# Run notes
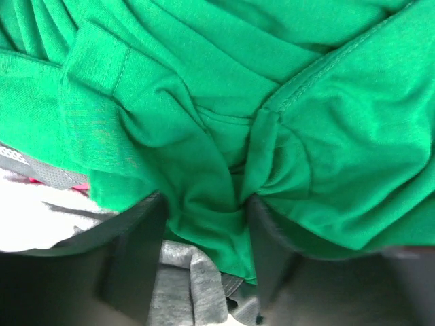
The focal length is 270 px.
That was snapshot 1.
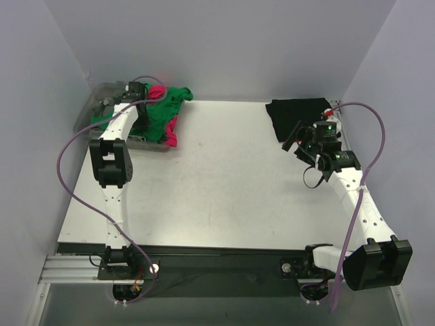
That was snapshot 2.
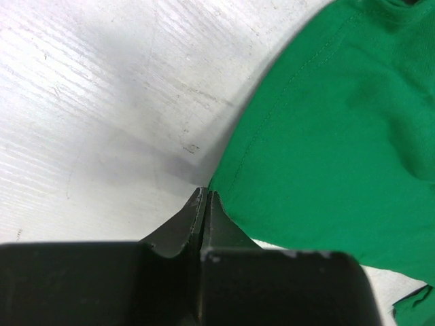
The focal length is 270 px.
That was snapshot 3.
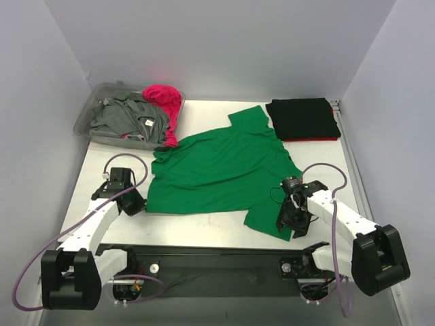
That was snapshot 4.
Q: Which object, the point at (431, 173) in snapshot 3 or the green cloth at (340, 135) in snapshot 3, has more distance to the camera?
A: the point at (431, 173) in snapshot 3
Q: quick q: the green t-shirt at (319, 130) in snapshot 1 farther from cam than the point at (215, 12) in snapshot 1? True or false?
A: true
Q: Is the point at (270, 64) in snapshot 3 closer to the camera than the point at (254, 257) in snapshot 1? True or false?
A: false
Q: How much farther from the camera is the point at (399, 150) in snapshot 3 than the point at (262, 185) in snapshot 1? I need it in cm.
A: 6.6 cm
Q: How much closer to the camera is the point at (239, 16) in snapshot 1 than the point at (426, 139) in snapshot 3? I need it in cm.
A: 9.2 cm
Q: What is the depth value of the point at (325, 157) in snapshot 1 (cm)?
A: 13.4 cm
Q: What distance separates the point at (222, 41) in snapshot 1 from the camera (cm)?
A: 10.6 cm
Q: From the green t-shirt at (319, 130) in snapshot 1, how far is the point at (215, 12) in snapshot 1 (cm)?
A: 6.7 cm
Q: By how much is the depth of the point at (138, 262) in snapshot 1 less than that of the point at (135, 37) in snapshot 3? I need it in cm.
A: 3.1 cm
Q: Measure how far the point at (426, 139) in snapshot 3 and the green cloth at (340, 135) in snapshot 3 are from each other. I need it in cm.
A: 6.9 cm
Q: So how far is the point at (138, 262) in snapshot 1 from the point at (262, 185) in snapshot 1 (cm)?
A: 7.2 cm
